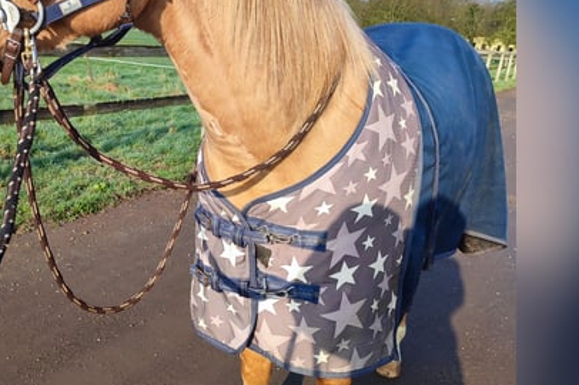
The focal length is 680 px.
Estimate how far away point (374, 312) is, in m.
1.92
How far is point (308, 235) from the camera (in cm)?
180.7
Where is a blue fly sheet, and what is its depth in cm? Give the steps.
Location: (360, 218)
Endpoints: (240, 350), (488, 76)
Apparent size = √((488 - 240)² + (350 - 76)²) = 370 px
Physical size ≈ 105.0 cm
Distance from the camera = focal length · physical size / apparent size = 680 · 105.0 / 370 = 193.0 cm
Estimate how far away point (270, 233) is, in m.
1.84
